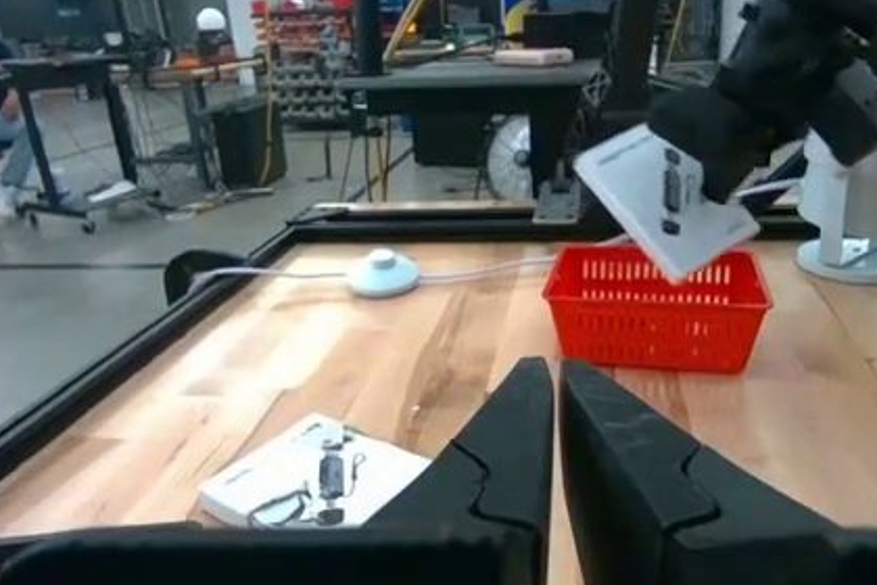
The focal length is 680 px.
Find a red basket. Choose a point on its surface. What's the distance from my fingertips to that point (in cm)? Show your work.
Where the fingertips would meet: at (555, 387), depth ≈ 11.0 cm
Red basket: at (642, 322), depth ≈ 49.0 cm
Ahead = object depth - fingertip depth = 49.0 - 11.0 = 38.0 cm
Right of the fingertips ≈ 9.8 cm
Down from the fingertips ≈ 2.0 cm
Distance = sqrt(ahead^2 + right^2 + down^2) = sqrt(38.0^2 + 9.8^2 + 2.0^2) = 39.3 cm
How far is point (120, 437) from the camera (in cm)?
45.8
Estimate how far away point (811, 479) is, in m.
0.383
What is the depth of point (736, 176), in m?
0.434
